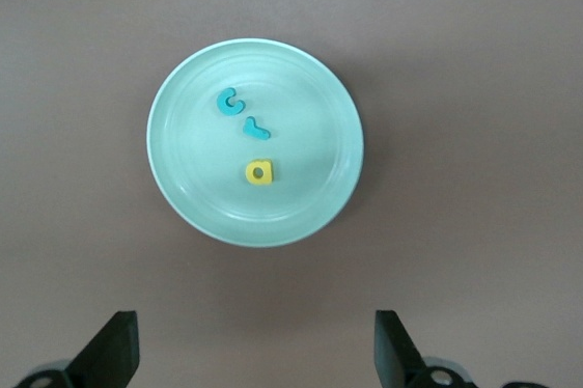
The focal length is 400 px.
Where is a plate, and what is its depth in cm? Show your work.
Pixel: (249, 188)
Edge pixels: (147, 142), (362, 142)
Span in pixels = 362 - 147 = 215 px
True span ≈ 19.3 cm
Depth = focal length × true span / span in pixels = 400 × 19.3 / 215 = 35.9 cm
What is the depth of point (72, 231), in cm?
42.7
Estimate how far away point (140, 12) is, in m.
0.351
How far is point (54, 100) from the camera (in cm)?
38.0
